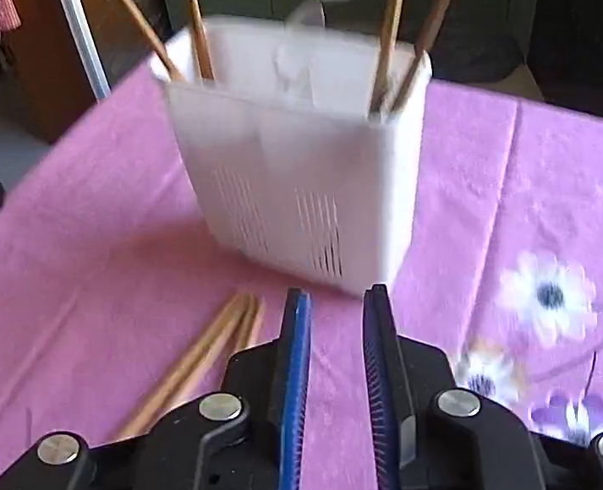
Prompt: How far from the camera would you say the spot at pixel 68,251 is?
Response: It's 39.8 cm away.

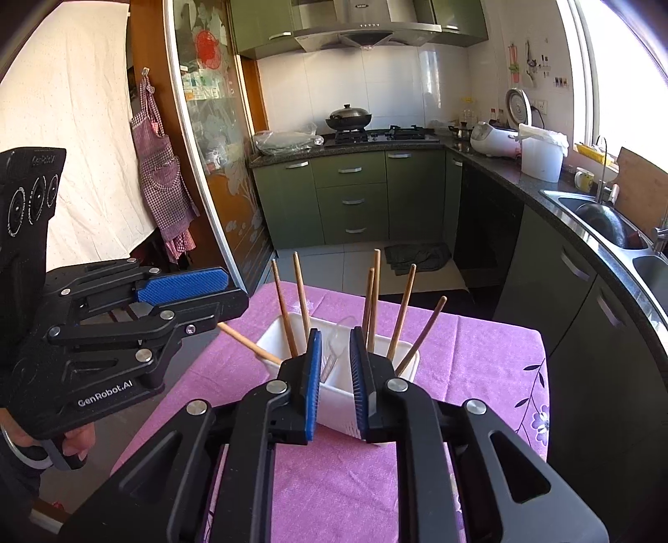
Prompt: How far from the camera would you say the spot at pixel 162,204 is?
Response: It's 103.6 cm away.

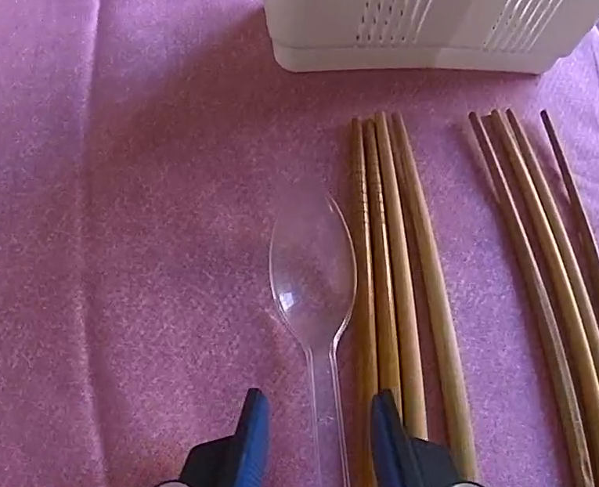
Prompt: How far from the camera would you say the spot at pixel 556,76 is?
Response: It's 20.1 cm away.

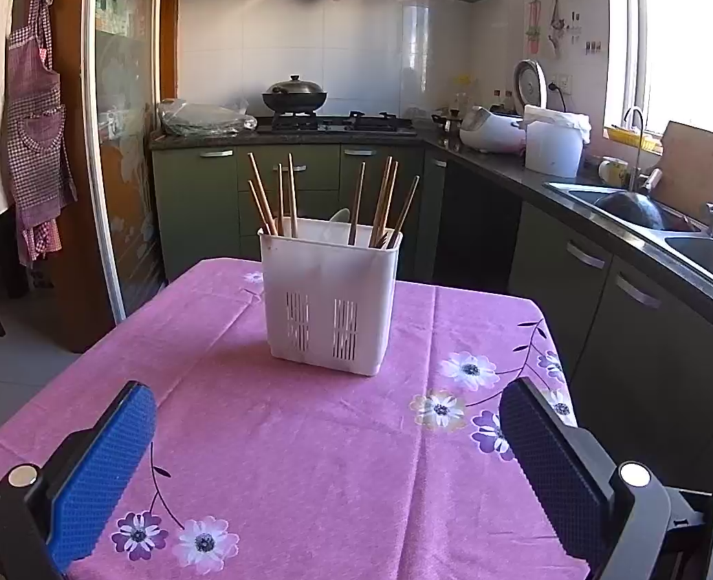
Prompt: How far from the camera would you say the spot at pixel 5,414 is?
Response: It's 113.3 cm away.

